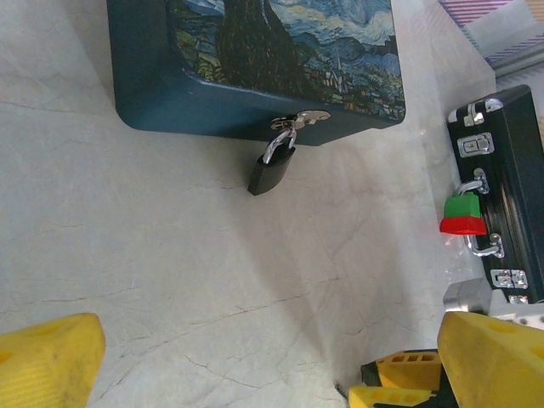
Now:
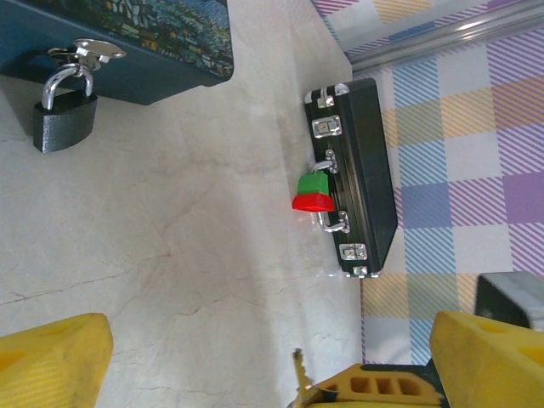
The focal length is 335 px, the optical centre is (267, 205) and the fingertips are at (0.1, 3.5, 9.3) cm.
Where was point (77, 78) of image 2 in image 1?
[288, 137]
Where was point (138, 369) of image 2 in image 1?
[317, 379]
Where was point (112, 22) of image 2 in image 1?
[326, 95]
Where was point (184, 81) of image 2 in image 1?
[363, 127]
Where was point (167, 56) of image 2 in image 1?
[360, 112]
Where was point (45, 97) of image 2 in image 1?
[266, 155]
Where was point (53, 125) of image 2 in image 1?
[266, 174]
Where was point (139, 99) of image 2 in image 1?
[316, 143]
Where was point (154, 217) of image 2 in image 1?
[326, 244]
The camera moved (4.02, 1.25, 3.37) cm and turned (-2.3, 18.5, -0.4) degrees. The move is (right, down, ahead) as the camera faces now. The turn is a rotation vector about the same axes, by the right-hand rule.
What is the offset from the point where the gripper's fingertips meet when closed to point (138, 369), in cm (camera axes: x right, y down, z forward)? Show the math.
In image 1: (317, 379)
Lens distortion: small
With the camera's turn undone = (317, 379) rotated by (2.3, -18.5, 0.4) degrees = (207, 363)
Parallax in x = 207 − 138 = 69 px
Pixels from centre = 207 − 267 = -60 px
Depth = (focal length × move right − pixels from centre × move ahead) / parallax = (335 × 4.02 − (-60) × 3.37) / 69 = (1346.7 − (-202.2)) / 69 = 1548.9 / 69 = 22.4 cm
Right of the camera ≈ -8.8 cm
Down from the camera ≈ 11.2 cm
From the fingertips = (right, down, depth) − fingertips = (-8.8, 11.2, 22.4) − (0.1, 3.5, 9.3) = (-8.9, 7.7, 13.1) cm
Between the fingers? no
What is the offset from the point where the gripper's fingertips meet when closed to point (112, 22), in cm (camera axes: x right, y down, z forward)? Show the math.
In image 1: (326, 95)
Lens distortion: small
With the camera's turn undone = (326, 95) rotated by (2.3, -18.5, 0.4) degrees = (218, 80)
Parallax in x = 218 − 112 = 106 px
Pixels from centre = 218 − 267 = -49 px
Depth = (focal length × move right − pixels from centre × move ahead) / parallax = (335 × 4.02 − (-49) × 3.37) / 106 = (1346.7 − (-165.13)) / 106 = 1511.83 / 106 = 14.3 cm
Right of the camera = (x − centre x) × depth / focal length = (112 − 267) × 14.3 / 335 = -6.6 cm
Down from the camera = (y − centre y) × depth / focal length = (22 − 205) × 14.3 / 335 = -7.8 cm
From the fingertips = (right, down, depth) − fingertips = (-6.6, -7.8, 14.3) − (0.1, 3.5, 9.3) = (-6.7, -11.3, 5.0) cm
Between the fingers? no
